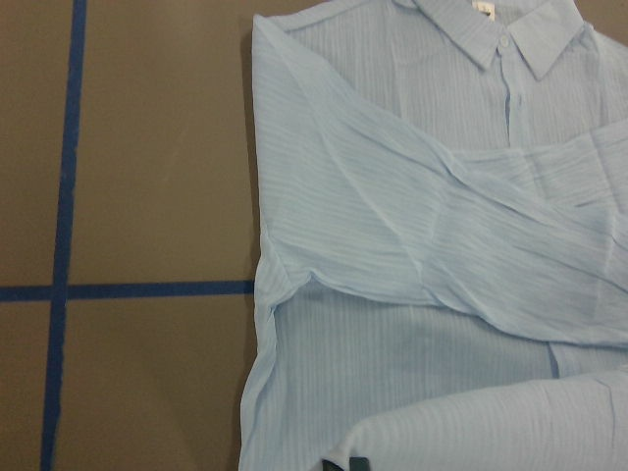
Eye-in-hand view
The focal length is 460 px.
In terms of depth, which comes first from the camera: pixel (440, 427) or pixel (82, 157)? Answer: Pixel (440, 427).
